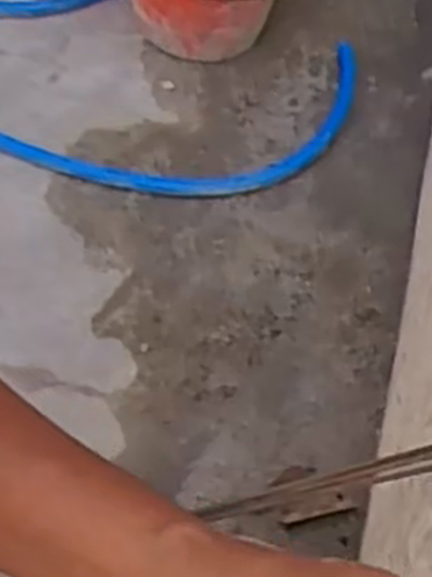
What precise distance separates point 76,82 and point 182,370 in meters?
0.395

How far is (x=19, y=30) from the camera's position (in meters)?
1.235

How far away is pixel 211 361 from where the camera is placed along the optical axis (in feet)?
3.325

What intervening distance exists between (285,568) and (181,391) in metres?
0.593

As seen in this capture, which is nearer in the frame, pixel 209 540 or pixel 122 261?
pixel 209 540

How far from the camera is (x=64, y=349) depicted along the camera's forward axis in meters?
1.008

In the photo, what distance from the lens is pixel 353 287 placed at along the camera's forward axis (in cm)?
106.3

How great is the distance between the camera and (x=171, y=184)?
1.103m

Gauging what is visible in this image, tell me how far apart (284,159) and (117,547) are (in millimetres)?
773

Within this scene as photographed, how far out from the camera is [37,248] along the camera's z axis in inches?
42.47

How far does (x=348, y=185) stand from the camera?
113.1 cm

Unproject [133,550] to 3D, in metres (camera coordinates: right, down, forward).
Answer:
(-0.033, 0.107, 0.415)

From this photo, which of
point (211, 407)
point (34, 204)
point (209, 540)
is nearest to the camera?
point (209, 540)

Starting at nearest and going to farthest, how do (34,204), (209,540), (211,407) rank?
(209,540) → (211,407) → (34,204)

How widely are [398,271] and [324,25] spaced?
1.142ft

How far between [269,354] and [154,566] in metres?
0.613

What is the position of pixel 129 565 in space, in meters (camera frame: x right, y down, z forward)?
(-0.034, 0.113, 0.414)

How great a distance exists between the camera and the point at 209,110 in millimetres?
1181

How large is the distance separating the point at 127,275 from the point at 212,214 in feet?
0.396

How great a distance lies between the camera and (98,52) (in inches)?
47.67

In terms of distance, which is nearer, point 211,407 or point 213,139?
point 211,407

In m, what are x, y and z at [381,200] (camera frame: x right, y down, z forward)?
(0.189, -0.100, 1.120)
